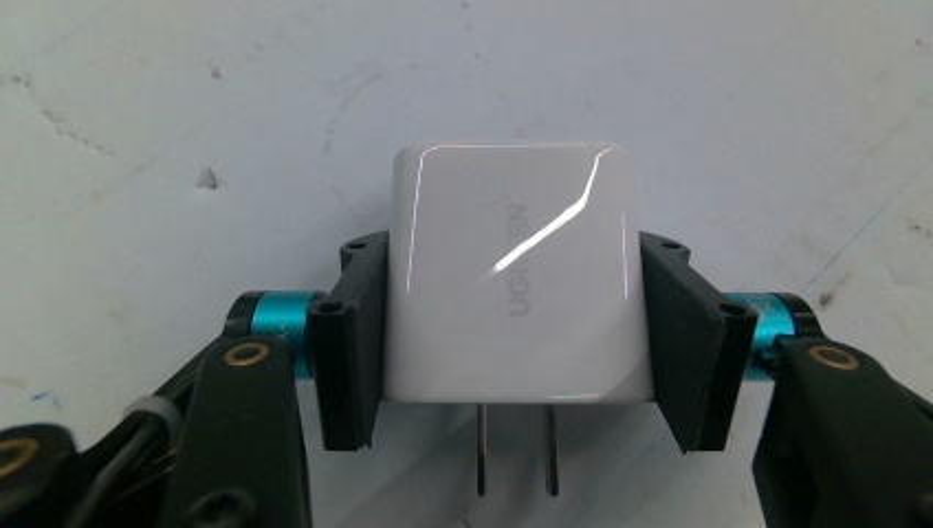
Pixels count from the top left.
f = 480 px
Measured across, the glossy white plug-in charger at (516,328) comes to 4.0 centimetres.
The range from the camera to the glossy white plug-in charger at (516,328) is 7.4 centimetres.
